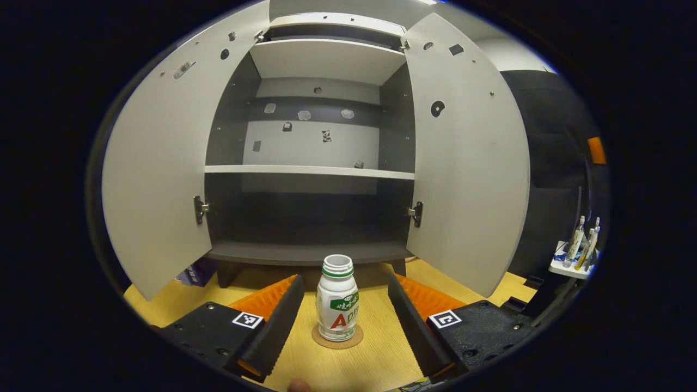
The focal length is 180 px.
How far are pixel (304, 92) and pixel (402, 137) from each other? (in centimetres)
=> 42.2 cm
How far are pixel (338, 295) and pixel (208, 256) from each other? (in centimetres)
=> 29.2 cm
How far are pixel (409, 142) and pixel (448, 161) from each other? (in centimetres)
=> 17.3 cm
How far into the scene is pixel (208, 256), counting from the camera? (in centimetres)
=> 25.6 cm
